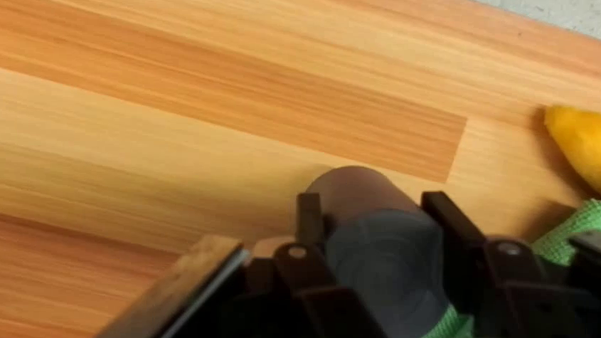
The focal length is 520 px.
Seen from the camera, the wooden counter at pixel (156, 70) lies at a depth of 214 mm.
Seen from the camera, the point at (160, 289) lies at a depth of 109 mm.
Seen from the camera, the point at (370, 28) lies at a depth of 219 mm.
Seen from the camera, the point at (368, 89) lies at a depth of 223 mm.
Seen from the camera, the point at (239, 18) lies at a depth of 213 mm.
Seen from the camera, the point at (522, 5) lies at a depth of 798 mm.
